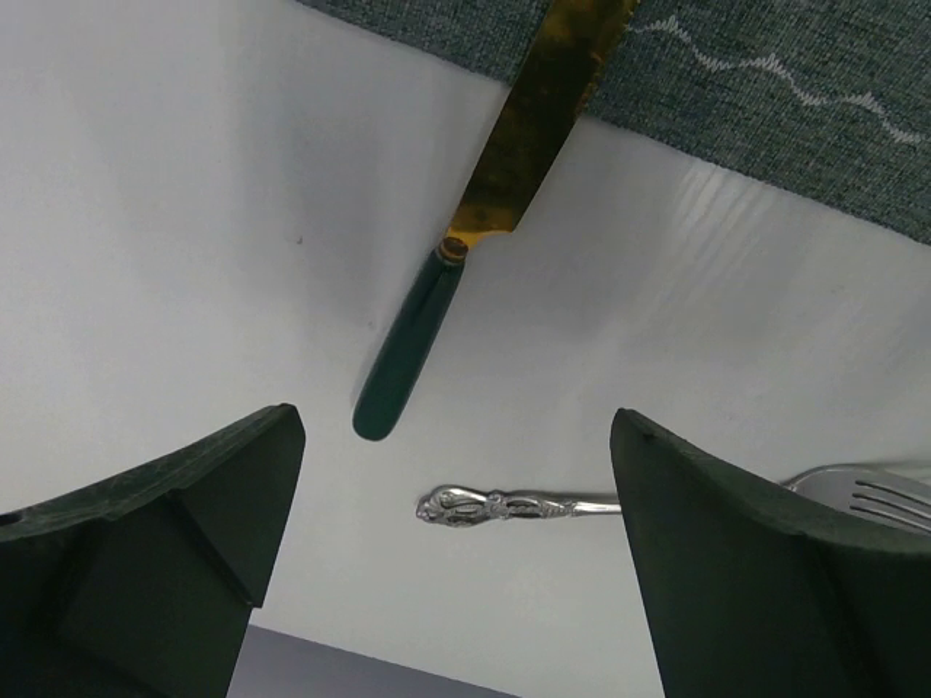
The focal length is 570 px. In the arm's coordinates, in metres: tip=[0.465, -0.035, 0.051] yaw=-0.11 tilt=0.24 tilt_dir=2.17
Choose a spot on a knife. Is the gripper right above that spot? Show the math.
Knife: at (579, 29)
Going straight down, the gripper lands at: (474, 338)
Offset right in the picture ≈ 0.022 m
Offset up in the picture ≈ 0.085 m
Picture right, in the arm's axes = (cos(yaw), sin(yaw)) = (cos(-0.11), sin(-0.11)) = (0.994, -0.110)
Picture up, in the arm's axes = (-sin(yaw), cos(yaw)) = (0.110, 0.994)
Move = offset right × picture right + offset up × picture up = 0.022 × (0.994, -0.110) + 0.085 × (0.110, 0.994) = (0.031, 0.082) m
New position = tip + move = (0.465, -0.035) + (0.031, 0.082) = (0.496, 0.047) m
Length of the move = √(0.031² + 0.082²) = 0.088 m
Lined up (within 0.02 m)? 0.088 ≥ 0.02, so no
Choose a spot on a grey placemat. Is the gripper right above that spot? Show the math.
Grey placemat: at (803, 95)
Going straight down, the gripper lands at: (474, 338)
Offset right in the picture ≈ 0.069 m
Offset up in the picture ≈ 0.074 m
Picture right, in the arm's axes = (cos(yaw), sin(yaw)) = (cos(-0.11), sin(-0.11)) = (0.994, -0.110)
Picture up, in the arm's axes = (-sin(yaw), cos(yaw)) = (0.110, 0.994)
Move = offset right × picture right + offset up × picture up = 0.069 × (0.994, -0.110) + 0.074 × (0.110, 0.994) = (0.077, 0.066) m
New position = tip + move = (0.465, -0.035) + (0.077, 0.066) = (0.542, 0.031) m
Length of the move = √(0.077² + 0.066²) = 0.101 m
Lined up (within 0.02 m)? 0.101 ≥ 0.02, so no
